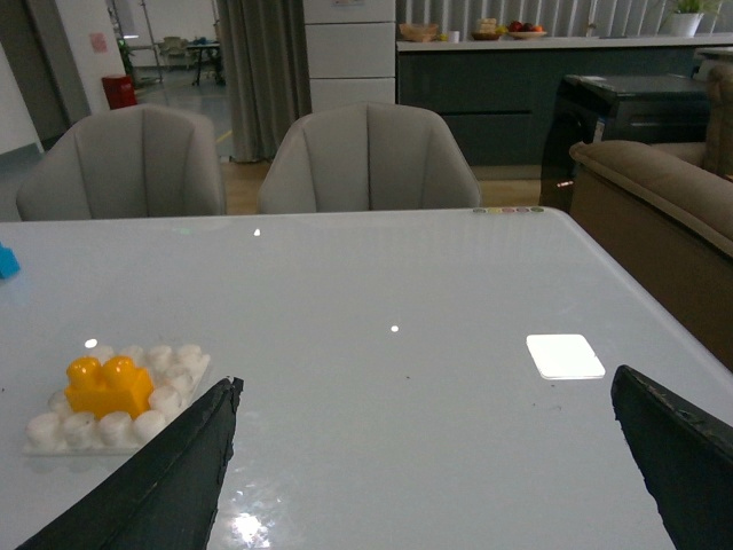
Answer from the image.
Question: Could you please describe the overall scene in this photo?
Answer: A glossy pale table fills the foreground, with a few small objects on it and two dark gripper fingers reaching in from the lower edges. Two grey chairs stand at the far side, and a brown sofa is on the right. Behind them are a dark counter with bowls and a plant on top, and a curtain beside an opening to another room.

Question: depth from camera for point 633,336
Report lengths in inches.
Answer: 21.1 inches

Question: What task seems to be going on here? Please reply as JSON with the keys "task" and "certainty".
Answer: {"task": "possibly handling toy building blocks on a table; the gripper is open and holding nothing", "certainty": "low"}

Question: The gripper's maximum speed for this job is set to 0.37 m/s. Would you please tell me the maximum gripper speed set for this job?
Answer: 0.37 m/s

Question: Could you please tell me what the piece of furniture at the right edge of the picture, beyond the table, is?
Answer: A brown sofa or armchair

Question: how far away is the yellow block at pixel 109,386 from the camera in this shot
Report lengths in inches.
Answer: 15.4 inches

